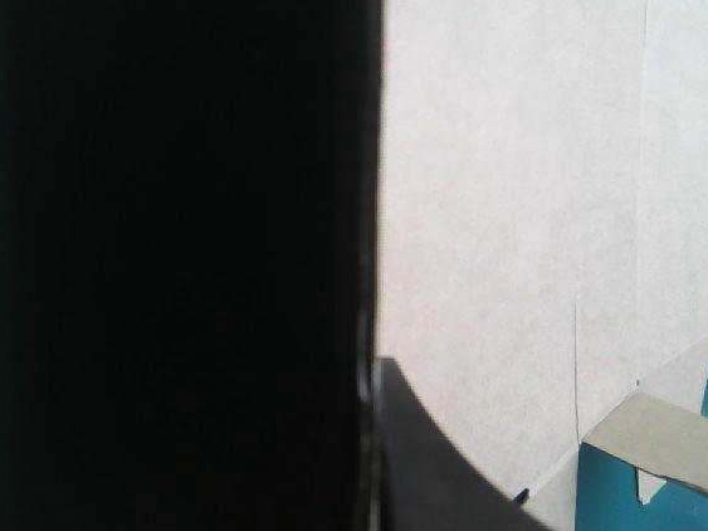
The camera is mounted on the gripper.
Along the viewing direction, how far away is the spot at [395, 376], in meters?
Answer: 0.108 meters
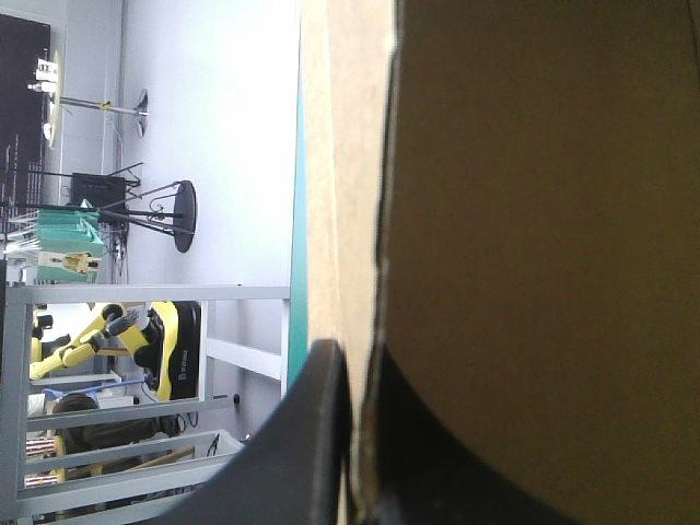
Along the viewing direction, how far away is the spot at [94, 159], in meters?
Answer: 5.301 meters
